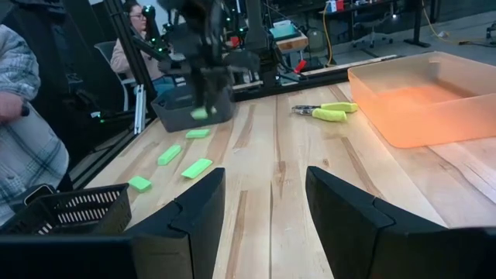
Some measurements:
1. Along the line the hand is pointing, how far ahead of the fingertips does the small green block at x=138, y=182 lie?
It's 28.4 cm.
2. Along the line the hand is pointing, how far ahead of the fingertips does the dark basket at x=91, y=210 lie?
It's 21.1 cm.
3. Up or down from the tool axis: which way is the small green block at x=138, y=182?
Move down.
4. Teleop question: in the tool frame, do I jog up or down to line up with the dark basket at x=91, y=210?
Go down.
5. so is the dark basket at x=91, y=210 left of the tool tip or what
Yes.
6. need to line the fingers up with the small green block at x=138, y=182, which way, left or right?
The answer is left.
